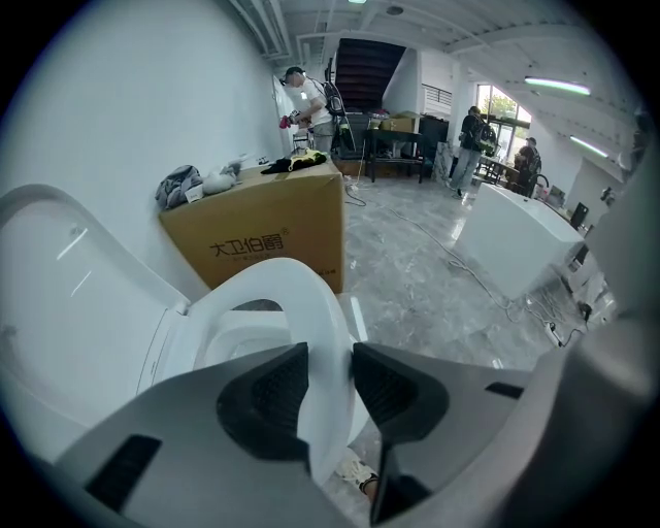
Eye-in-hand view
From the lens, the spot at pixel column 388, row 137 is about 2.1 metres away.
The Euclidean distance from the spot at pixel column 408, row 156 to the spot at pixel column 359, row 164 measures 1.2 metres.
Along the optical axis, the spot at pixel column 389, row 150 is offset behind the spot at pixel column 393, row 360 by 2.4 metres.
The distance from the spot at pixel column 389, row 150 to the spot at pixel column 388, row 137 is 0.4 metres.
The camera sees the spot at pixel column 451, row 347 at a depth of 0.6 metres.
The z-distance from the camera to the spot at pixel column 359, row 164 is 2.8 metres.
